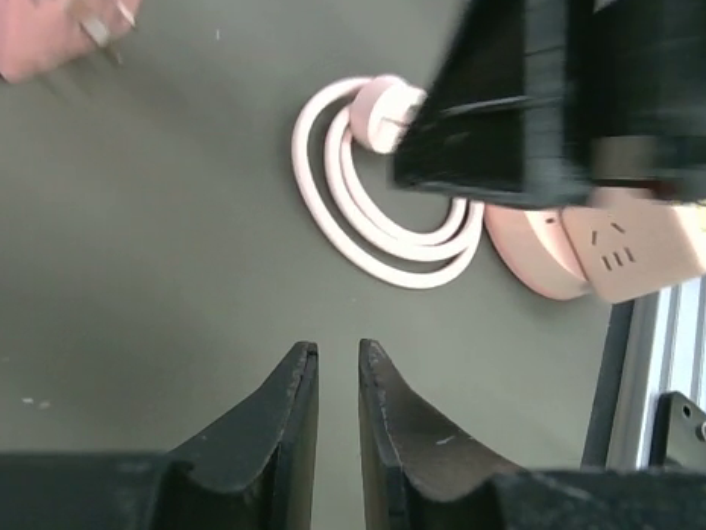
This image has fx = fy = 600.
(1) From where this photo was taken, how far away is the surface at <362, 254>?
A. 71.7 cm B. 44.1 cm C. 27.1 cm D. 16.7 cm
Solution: C
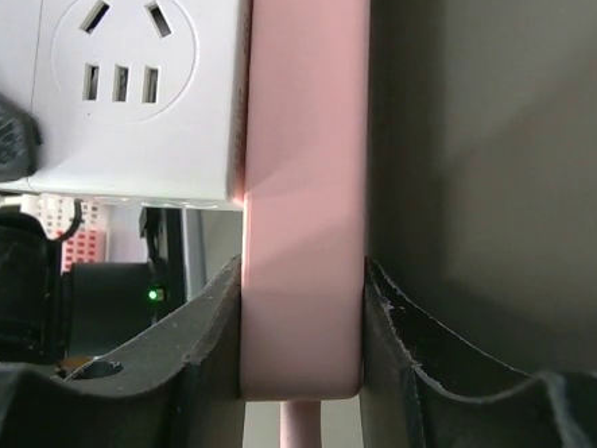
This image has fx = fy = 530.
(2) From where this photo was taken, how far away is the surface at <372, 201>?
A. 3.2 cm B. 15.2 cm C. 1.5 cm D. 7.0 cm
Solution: B
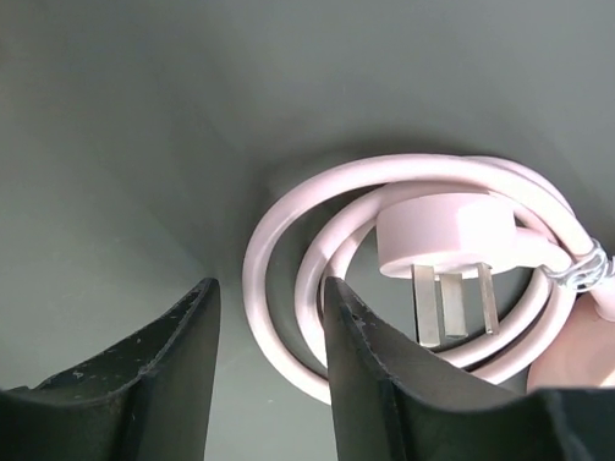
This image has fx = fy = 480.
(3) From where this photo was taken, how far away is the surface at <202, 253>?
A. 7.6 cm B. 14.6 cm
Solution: B
